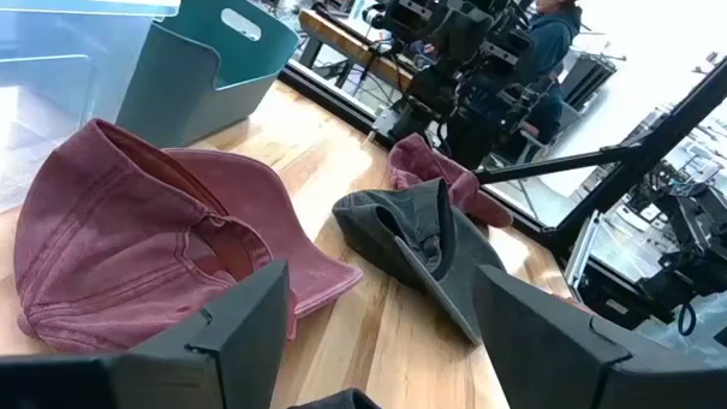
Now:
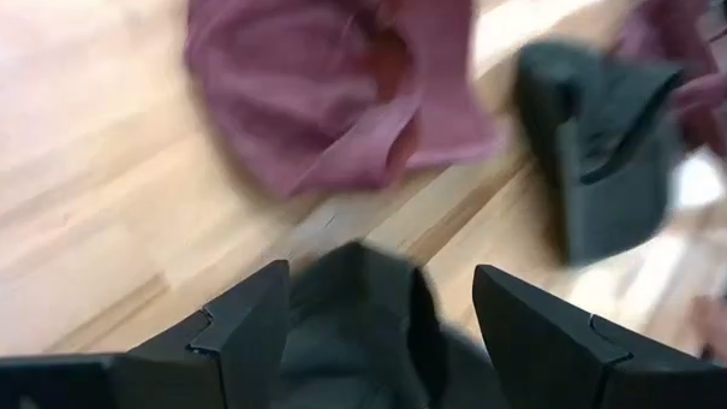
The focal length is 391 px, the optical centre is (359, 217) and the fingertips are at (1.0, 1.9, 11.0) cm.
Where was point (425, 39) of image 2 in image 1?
[258, 226]
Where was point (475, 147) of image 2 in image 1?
[343, 280]
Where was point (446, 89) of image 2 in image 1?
[296, 254]
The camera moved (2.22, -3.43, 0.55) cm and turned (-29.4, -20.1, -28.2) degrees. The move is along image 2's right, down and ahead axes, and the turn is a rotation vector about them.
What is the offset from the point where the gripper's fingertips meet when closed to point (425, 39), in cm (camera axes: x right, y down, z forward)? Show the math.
In image 1: (258, 226)
Lens distortion: small
Without the rotation = (258, 226) rotated by (29.4, 20.1, 28.2) degrees = (454, -4)
Parallax in y = -4 - 39 = -43 px
Pixels from centre = -4 - 217 = -221 px
Depth = (focal length * move down - pixels from centre * move ahead) / parallax = (391 * (-3.43) - (-221) * 0.55) / (-43) = (-1341.13 - (-121.55)) / (-43) = -1219.58 / (-43) = 28.4 cm
Right of the camera = (x - centre x) * depth / focal length = (425 - 359) * 28.4 / 391 = 4.8 cm
Down from the camera = (y - centre y) * depth / focal length = (39 - 217) * 28.4 / 391 = -12.9 cm
From the fingertips = (right, down, depth) - fingertips = (4.8, -12.9, 28.4) - (1.0, 1.9, 11.0) = (3.8, -14.8, 17.4) cm
If I closed now, would that point be between the fingertips? no
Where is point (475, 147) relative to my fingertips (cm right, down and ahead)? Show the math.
In image 1: (343, 280)
Lens distortion: small
Without the rotation = (343, 280) rotated by (29.4, 20.1, 28.2) degrees = (506, 98)
Parallax in y = 98 - 147 = -49 px
Pixels from centre = 98 - 217 = -119 px
Depth = (focal length * move down - pixels from centre * move ahead) / parallax = (391 * (-3.43) - (-119) * 0.55) / (-49) = (-1341.13 - (-65.45)) / (-49) = -1275.68 / (-49) = 26.0 cm
Right of the camera = (x - centre x) * depth / focal length = (475 - 359) * 26.0 / 391 = 7.7 cm
Down from the camera = (y - centre y) * depth / focal length = (147 - 217) * 26.0 / 391 = -4.7 cm
From the fingertips = (right, down, depth) - fingertips = (7.7, -4.7, 26.0) - (1.0, 1.9, 11.0) = (6.7, -6.6, 15.0) cm
If I closed now, would that point be between the fingertips? no
